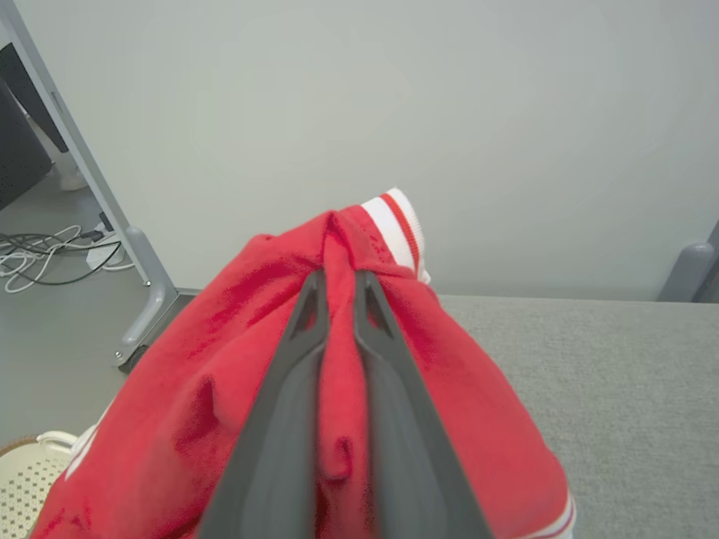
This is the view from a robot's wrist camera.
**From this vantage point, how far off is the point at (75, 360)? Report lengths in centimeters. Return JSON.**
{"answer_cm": 79.9}

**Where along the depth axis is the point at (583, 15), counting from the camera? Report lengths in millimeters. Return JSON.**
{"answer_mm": 381}

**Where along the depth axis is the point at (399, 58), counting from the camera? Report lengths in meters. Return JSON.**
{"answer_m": 0.444}

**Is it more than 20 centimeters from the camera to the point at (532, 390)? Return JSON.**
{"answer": true}

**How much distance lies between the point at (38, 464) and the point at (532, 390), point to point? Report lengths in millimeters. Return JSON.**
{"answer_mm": 645}

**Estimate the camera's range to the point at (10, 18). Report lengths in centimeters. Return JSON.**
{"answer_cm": 49.9}

